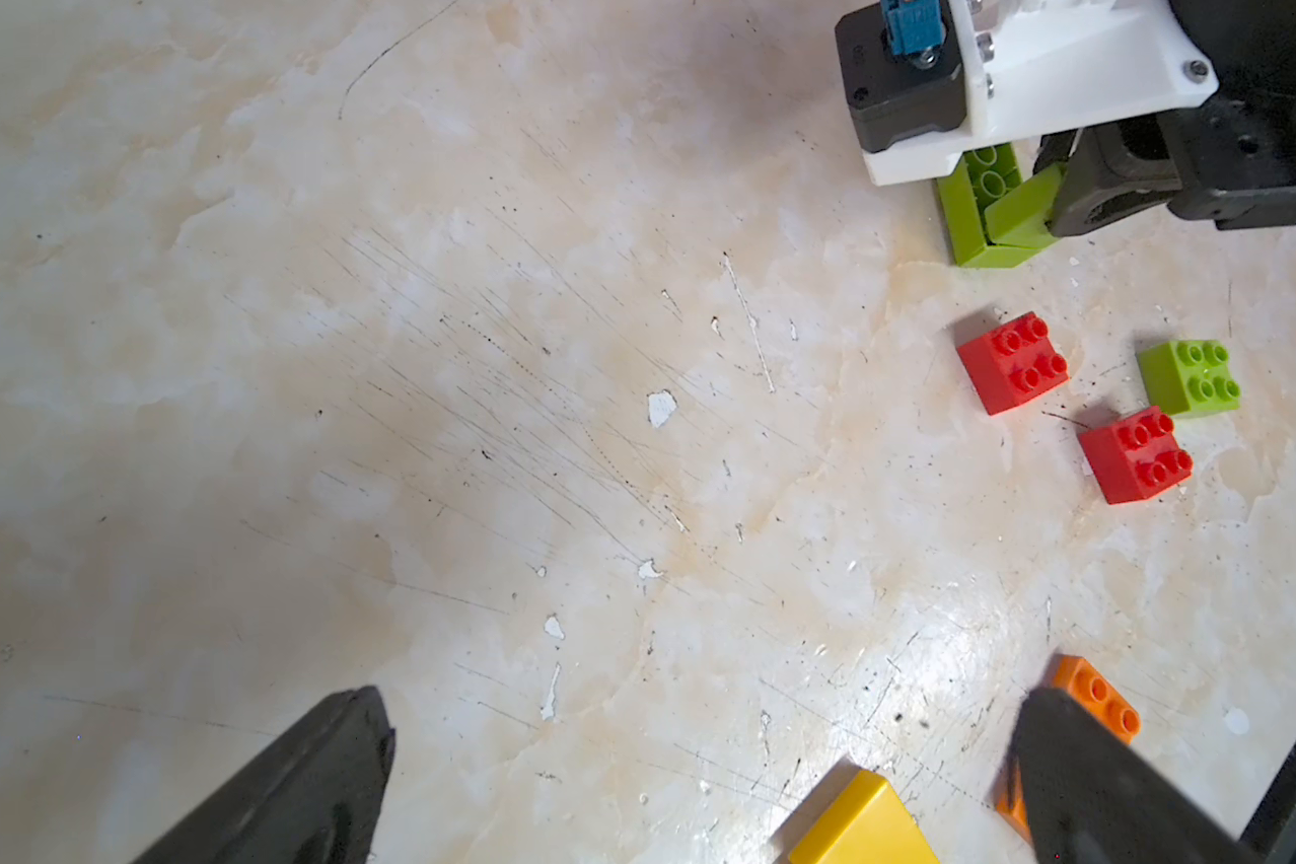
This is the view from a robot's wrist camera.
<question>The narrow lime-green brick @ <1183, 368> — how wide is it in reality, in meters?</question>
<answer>0.038 meters</answer>
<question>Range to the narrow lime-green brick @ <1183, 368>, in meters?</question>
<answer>0.313 meters</answer>
